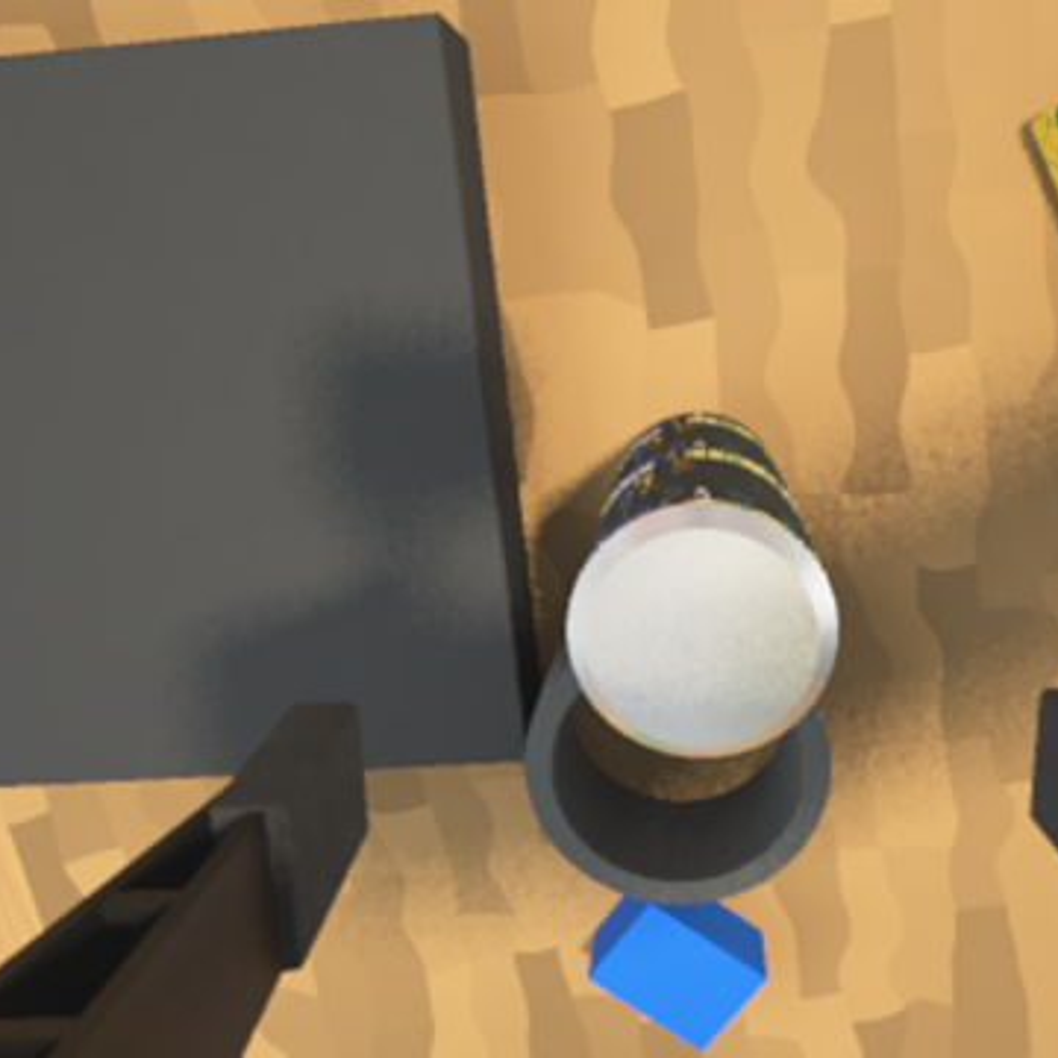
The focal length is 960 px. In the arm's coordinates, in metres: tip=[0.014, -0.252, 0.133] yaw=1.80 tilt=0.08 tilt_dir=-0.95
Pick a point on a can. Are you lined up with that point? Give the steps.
Can: at (700, 595)
Where the gripper would land: (698, 628)
Offset right in the image: about 0.001 m
Offset up in the image: about 0.007 m
Image right, in the arm's axes = (cos(yaw), sin(yaw)) = (cos(1.80), sin(1.80)) = (-0.227, 0.974)
Image up, in the arm's axes = (-sin(yaw), cos(yaw)) = (-0.974, -0.227)
Move = offset right * image right + offset up * image up = 0.001 * (-0.227, 0.974) + 0.007 * (-0.974, -0.227) = (-0.007, -0.001) m
Goal = tip + move = (0.014, -0.252) + (-0.007, -0.001) = (0.007, -0.253) m
Length of the move = sqrt((-0.007)^2 + (-0.001)^2) = 0.007 m
Lined up (within 0.02 m)? 0.007 < 0.02, so yes
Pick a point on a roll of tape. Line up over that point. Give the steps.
Roll of tape: at (671, 830)
Where the gripper would land: (698, 628)
Offset right in the image: about -0.007 m
Offset up in the image: about -0.115 m
Image right, in the arm's axes = (cos(yaw), sin(yaw)) = (cos(1.80), sin(1.80)) = (-0.227, 0.974)
Image up, in the arm's axes = (-sin(yaw), cos(yaw)) = (-0.974, -0.227)
Move = offset right * image right + offset up * image up = -0.007 * (-0.227, 0.974) + (-0.115) * (-0.974, -0.227) = (0.114, 0.019) m
Goal = tip + move = (0.014, -0.252) + (0.114, 0.019) = (0.128, -0.233) m
Length of the move = sqrt(0.114^2 + 0.019^2) = 0.116 m
Lined up before moving (within 0.02 m)? 0.116 >= 0.02, so no
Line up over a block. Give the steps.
Block: at (680, 965)
Where the gripper would land: (698, 628)
Offset right in the image: about -0.004 m
Offset up in the image: about -0.164 m
Image right, in the arm's axes = (cos(yaw), sin(yaw)) = (cos(1.80), sin(1.80)) = (-0.227, 0.974)
Image up, in the arm's axes = (-sin(yaw), cos(yaw)) = (-0.974, -0.227)
Move = offset right * image right + offset up * image up = -0.004 * (-0.227, 0.974) + (-0.164) * (-0.974, -0.227) = (0.161, 0.033) m
Goal = tip + move = (0.014, -0.252) + (0.161, 0.033) = (0.175, -0.219) m
Length of the move = sqrt(0.161^2 + 0.033^2) = 0.164 m
Lined up before moving (within 0.02 m)? 0.164 >= 0.02, so no
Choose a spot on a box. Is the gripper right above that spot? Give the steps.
Box: at (136, 398)
Where the gripper would land: (698, 628)
Offset right in the image: about -0.162 m
Offset up in the image: about 0.033 m
Image right, in the arm's axes = (cos(yaw), sin(yaw)) = (cos(1.80), sin(1.80)) = (-0.227, 0.974)
Image up, in the arm's axes = (-sin(yaw), cos(yaw)) = (-0.974, -0.227)
Move = offset right * image right + offset up * image up = -0.162 * (-0.227, 0.974) + 0.033 * (-0.974, -0.227) = (0.005, -0.165) m
Goal = tip + move = (0.014, -0.252) + (0.005, -0.165) = (0.019, -0.417) m
Length of the move = sqrt(0.005^2 + (-0.165)^2) = 0.165 m
Lined up (within 0.02 m)? 0.165 >= 0.02, so no
